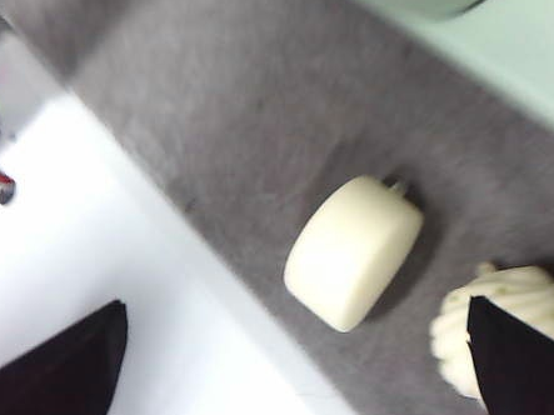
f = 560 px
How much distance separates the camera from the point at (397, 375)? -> 25 cm
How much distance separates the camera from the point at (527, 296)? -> 21 cm
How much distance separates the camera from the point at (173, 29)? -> 34 cm
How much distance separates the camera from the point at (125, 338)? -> 13 cm
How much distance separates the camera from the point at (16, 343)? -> 37 cm
